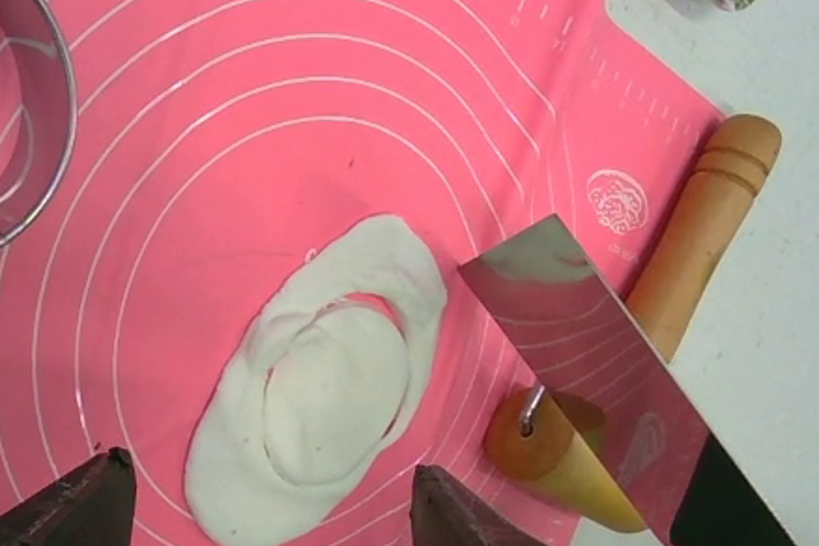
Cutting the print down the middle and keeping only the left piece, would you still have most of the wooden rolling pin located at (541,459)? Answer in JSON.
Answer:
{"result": "no"}
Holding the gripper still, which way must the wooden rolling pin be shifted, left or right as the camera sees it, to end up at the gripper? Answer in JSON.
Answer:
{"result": "left"}
